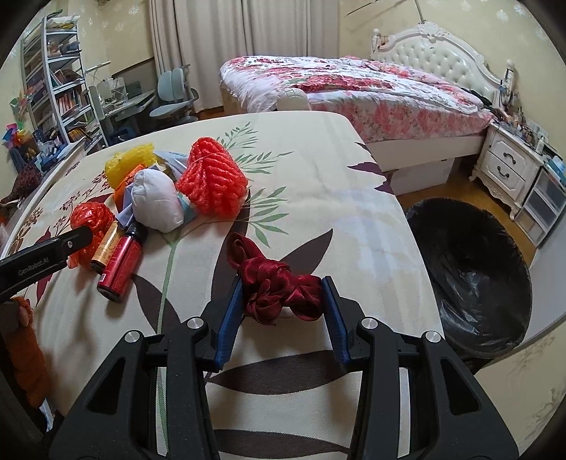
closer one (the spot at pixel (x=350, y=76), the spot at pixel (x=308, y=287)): the spot at pixel (x=308, y=287)
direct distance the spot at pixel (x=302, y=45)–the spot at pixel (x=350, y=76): 2237 mm
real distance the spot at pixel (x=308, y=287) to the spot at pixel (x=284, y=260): 47 mm
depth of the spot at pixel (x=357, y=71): 966 mm
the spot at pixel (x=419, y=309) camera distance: 125 mm
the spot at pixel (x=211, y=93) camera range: 2285 mm
